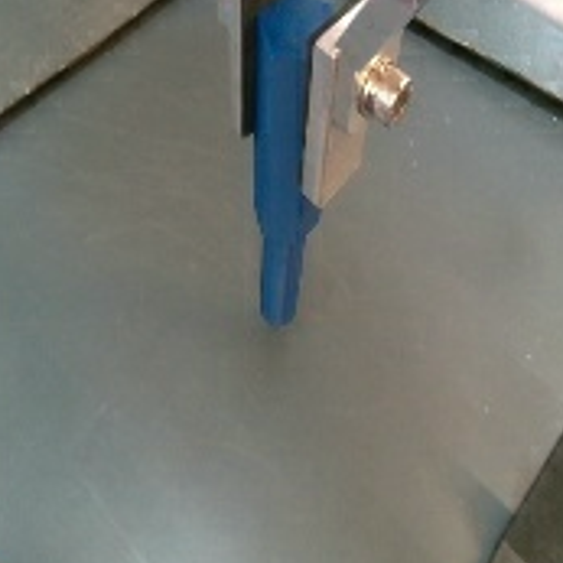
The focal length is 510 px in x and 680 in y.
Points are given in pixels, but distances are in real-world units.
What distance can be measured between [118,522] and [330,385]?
87 mm

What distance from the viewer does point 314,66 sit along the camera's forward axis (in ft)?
0.42

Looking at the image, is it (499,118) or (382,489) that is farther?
(499,118)

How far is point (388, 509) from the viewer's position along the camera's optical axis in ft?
0.60

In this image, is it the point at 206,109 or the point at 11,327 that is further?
the point at 206,109

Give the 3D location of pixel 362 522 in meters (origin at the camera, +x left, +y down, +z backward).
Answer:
(-0.028, 0.063, -0.182)

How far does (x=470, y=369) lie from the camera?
20.9 cm

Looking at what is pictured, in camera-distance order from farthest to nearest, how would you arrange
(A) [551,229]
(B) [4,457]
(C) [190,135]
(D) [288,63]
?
(C) [190,135]
(A) [551,229]
(B) [4,457]
(D) [288,63]

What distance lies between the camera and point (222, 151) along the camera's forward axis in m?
0.26

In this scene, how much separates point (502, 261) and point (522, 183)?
0.04 m

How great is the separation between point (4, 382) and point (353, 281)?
148 mm

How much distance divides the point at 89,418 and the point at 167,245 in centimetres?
6.8

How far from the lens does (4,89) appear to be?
0.26m

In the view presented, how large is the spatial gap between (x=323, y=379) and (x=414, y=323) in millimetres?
44

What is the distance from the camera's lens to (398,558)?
0.18 meters

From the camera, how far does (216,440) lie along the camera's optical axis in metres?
0.19

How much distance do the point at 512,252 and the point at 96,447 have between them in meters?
0.19

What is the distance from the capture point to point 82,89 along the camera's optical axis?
283mm

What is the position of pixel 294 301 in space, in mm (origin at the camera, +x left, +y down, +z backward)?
(-5, 6, -201)

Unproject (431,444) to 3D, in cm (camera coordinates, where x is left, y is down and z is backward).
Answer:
(-5.6, 4.5, -19.5)

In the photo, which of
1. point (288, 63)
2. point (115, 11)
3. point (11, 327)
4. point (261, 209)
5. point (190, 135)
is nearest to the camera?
point (288, 63)

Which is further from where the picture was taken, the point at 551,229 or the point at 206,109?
the point at 206,109

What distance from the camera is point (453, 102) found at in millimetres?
282
